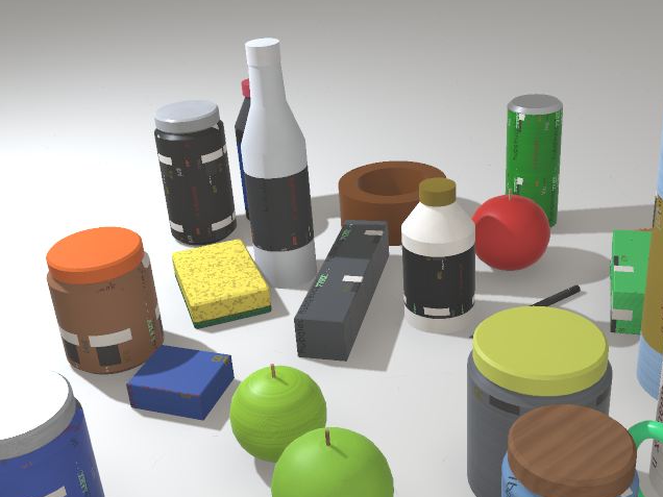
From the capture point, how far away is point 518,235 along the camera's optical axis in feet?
2.596

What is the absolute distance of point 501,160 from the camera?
1.078 metres

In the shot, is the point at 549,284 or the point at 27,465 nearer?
the point at 27,465

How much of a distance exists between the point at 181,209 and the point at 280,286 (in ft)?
0.500

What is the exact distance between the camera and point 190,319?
795mm

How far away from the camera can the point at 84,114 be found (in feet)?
4.533

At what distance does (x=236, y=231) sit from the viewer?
95.3cm

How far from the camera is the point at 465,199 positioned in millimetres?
985

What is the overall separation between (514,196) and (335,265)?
0.183m

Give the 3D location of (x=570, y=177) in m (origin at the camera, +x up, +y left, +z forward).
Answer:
(0.082, -0.278, 1.018)

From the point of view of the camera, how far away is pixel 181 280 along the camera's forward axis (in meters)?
0.809

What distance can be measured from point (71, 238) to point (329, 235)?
0.972 feet

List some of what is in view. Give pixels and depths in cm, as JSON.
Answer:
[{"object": "box", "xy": [342, 292], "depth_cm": 74.1}, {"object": "can", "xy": [535, 150], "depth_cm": 85.4}, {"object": "bottle", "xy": [276, 175], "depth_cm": 78.0}, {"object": "jar", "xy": [195, 171], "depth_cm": 88.4}]

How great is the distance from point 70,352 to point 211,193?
9.84 inches

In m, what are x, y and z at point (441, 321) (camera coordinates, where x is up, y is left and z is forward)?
(-0.062, -0.093, 0.740)

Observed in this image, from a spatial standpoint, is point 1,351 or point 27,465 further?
point 1,351

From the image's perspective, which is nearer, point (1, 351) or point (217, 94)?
point (1, 351)

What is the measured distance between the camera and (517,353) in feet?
1.686
